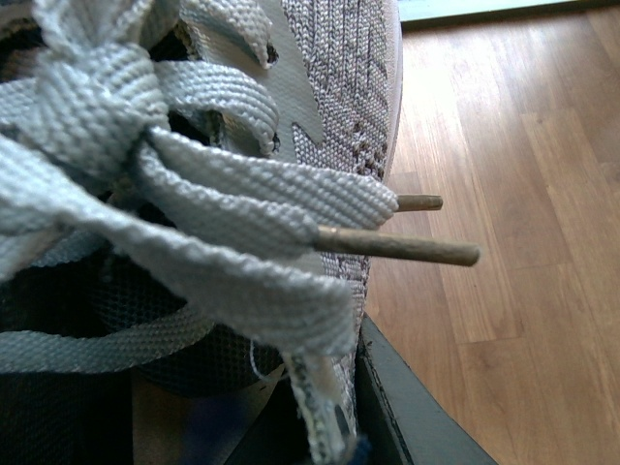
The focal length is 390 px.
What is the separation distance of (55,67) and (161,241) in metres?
0.037

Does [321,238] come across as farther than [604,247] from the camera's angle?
No

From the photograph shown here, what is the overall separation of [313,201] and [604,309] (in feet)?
2.213

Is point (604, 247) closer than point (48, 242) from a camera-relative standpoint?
No

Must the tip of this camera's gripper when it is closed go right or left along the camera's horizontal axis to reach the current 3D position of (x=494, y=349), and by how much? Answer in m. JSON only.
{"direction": "right", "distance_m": 0.241}

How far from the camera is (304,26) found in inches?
3.48

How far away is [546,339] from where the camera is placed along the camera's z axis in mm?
503

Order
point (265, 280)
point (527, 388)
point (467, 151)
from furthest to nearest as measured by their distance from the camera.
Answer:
point (467, 151)
point (527, 388)
point (265, 280)

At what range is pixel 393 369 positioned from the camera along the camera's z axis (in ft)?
0.244

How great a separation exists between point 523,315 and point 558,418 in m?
0.133

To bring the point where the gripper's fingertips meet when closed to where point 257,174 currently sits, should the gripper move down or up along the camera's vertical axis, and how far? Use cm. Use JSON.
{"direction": "up", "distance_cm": 3.3}

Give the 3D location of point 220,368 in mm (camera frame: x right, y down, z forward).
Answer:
(-19, 29, 84)

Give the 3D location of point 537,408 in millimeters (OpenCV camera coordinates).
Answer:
(284, 214, 478)

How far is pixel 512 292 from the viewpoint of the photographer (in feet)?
1.741

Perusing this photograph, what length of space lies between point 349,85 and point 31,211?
7.2 centimetres

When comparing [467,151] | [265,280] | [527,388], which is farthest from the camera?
[467,151]

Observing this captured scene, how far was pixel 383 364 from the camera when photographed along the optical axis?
75mm

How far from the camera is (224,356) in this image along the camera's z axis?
0.274ft

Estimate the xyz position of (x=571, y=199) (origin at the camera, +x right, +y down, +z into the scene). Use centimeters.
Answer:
(39.6, -5.8, 58.0)

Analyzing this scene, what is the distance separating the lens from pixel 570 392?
1.621 feet

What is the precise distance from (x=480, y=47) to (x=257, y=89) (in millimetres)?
793

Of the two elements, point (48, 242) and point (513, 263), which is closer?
point (48, 242)

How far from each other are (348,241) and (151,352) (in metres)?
0.045

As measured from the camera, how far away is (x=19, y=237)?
0.067 meters

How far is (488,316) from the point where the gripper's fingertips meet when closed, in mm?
502

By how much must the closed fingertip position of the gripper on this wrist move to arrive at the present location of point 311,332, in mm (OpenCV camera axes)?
(-8, -6, -34)

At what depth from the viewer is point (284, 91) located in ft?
0.265
